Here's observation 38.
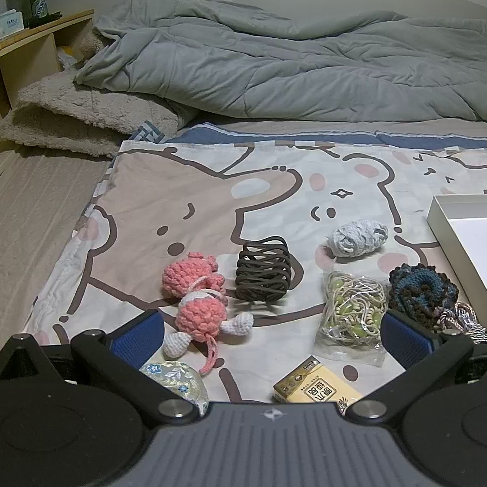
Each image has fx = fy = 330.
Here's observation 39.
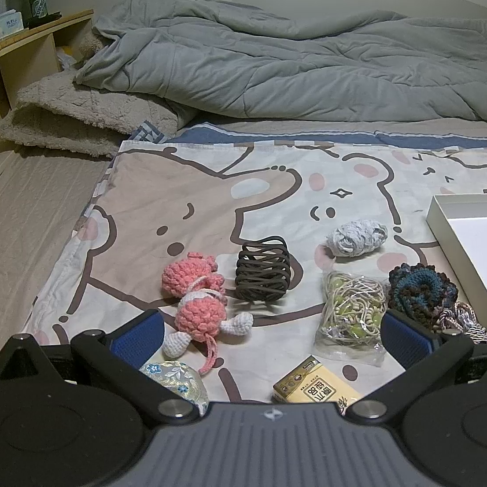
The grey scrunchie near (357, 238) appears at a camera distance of 41.7 centimetres.
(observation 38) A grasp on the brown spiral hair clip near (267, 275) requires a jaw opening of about 6.4 centimetres.
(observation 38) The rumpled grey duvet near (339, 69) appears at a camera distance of 79.8 centimetres.
